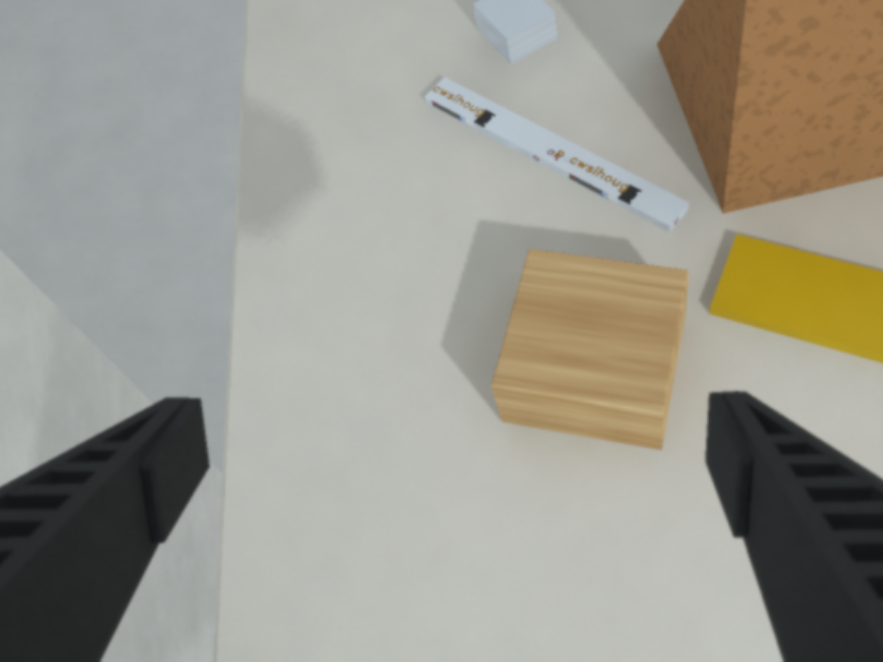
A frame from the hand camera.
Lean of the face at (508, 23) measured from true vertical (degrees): 90 degrees
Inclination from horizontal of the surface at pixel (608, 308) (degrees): 0 degrees
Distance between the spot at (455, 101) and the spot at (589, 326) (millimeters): 128 mm
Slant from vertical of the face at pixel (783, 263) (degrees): 90 degrees
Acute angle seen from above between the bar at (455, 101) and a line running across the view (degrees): 40 degrees
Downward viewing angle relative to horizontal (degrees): 59 degrees
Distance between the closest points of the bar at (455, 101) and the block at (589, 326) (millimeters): 31 mm
